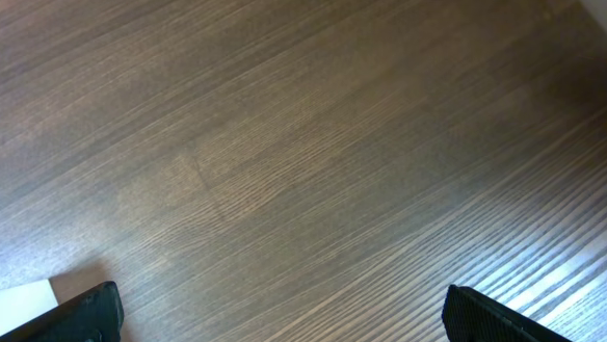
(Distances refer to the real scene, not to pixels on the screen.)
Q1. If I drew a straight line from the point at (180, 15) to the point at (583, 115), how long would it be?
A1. Around 0.485m.

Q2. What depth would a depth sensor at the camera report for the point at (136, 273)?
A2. Around 0.349m.

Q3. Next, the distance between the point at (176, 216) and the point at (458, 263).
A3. Around 0.308m.

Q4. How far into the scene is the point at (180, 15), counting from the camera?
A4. Around 0.399m.

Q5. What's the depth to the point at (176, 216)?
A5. Around 0.360m.

